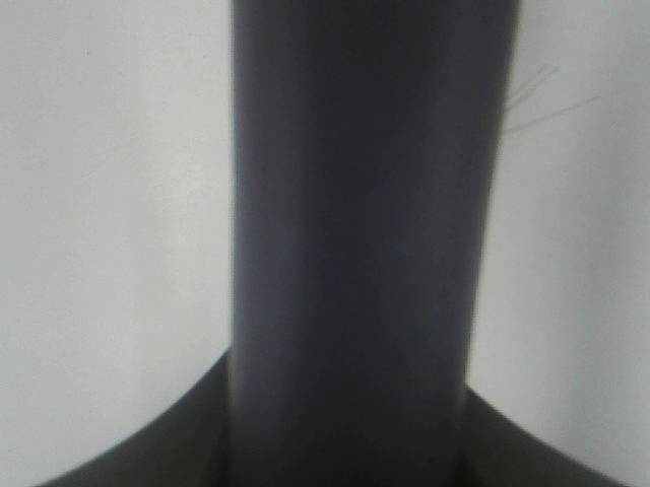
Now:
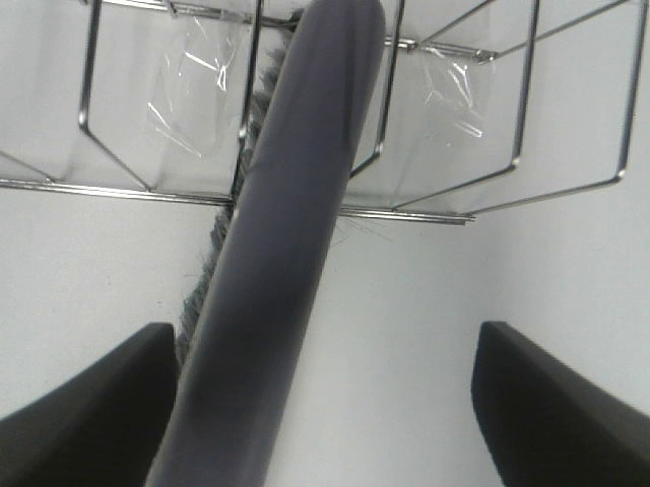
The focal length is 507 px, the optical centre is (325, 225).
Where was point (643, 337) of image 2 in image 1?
out of view
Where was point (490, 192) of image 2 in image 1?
out of view
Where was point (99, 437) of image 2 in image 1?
on the gripper
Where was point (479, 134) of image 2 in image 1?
out of view
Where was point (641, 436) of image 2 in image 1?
on the gripper
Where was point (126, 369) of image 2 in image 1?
on the gripper
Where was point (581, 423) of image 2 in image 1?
on the gripper
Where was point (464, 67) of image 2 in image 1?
out of view
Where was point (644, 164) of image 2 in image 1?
out of view
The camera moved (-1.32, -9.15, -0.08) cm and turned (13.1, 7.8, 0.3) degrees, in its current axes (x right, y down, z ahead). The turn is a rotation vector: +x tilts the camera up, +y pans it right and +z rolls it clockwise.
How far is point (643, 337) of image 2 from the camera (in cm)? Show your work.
In image 1: out of view, so can't triangulate
Depth: about 27.1 cm
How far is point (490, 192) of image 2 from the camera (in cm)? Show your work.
In image 1: out of view, so can't triangulate
Depth: about 25.6 cm
